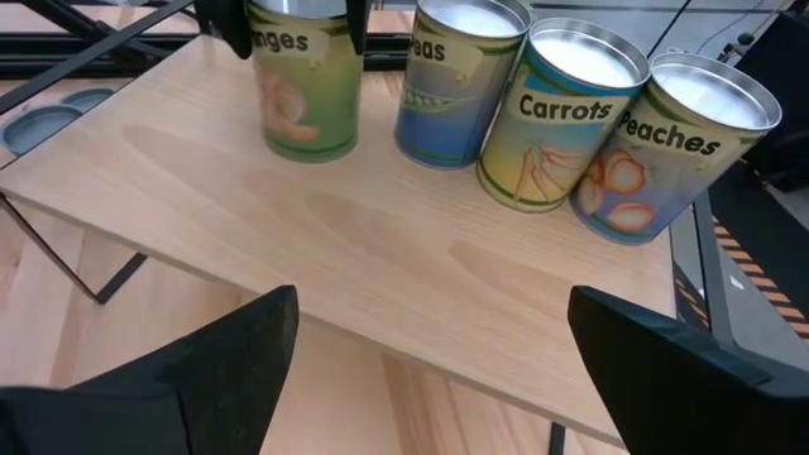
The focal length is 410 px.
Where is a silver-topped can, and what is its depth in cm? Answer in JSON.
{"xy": [703, 113], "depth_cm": 19.8}
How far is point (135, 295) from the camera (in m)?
0.354
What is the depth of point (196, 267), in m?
0.219
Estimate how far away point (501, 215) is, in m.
0.270
